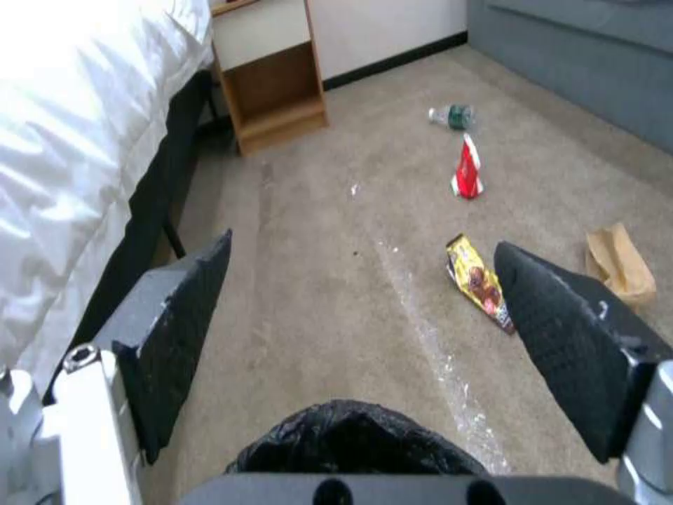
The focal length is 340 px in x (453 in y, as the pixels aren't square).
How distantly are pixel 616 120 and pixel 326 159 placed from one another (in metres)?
0.932

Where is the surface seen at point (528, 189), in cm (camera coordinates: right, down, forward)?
(53.2, -12.2, 92.6)

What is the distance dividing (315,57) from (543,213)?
97.4cm

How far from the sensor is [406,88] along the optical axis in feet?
5.318

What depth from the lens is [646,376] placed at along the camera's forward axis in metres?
0.076

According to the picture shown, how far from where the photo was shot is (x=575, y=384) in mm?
94

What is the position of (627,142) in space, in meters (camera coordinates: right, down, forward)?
(0.833, -0.228, 0.955)

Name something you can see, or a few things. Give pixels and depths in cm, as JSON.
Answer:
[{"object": "black bag", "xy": [358, 438], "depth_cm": 30.3}]

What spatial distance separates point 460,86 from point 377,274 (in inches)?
38.16

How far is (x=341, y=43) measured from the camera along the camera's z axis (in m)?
1.758

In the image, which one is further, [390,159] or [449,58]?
[449,58]

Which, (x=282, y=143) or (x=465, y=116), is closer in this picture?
(x=465, y=116)

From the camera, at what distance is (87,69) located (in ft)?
1.733

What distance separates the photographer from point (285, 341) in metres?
0.784

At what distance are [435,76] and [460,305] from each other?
116.5cm

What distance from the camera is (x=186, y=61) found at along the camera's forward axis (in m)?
1.066

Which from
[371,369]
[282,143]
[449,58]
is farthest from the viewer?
[449,58]

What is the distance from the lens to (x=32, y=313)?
0.345 meters
